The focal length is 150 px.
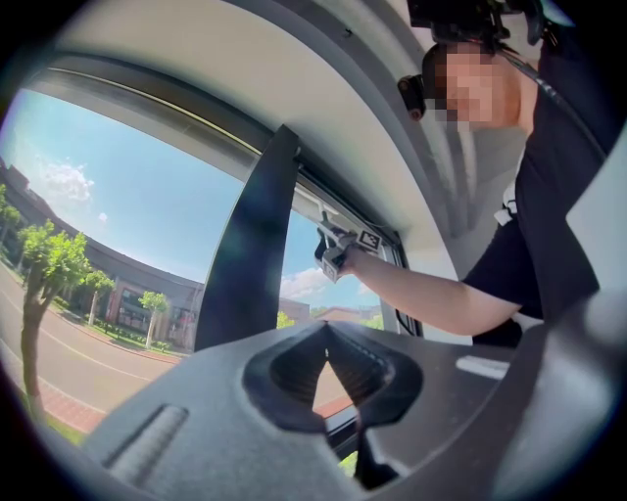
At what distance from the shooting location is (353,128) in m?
0.422

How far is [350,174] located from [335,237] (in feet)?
1.190

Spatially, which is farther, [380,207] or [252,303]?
[380,207]

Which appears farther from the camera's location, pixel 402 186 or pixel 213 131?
pixel 402 186

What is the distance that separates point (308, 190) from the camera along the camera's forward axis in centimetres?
52.5

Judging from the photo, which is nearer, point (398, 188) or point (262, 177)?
point (262, 177)

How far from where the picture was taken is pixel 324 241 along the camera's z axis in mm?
448

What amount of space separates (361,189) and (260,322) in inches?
26.76

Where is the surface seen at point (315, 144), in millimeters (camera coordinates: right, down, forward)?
(-11, -392, 476)

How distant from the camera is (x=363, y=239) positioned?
15.05 inches

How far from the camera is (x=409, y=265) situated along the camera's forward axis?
821 millimetres

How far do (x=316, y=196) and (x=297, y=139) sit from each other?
0.710ft

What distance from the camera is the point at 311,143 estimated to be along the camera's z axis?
0.471 metres

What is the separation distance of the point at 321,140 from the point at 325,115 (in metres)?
0.089

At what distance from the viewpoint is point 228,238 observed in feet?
0.579

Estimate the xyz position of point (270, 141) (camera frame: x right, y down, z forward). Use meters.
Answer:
(-0.124, -0.283, 0.321)

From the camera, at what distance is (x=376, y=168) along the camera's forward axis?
22.10 inches

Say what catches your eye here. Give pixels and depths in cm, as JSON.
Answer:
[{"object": "dark post", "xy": [250, 255], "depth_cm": 19.7}]
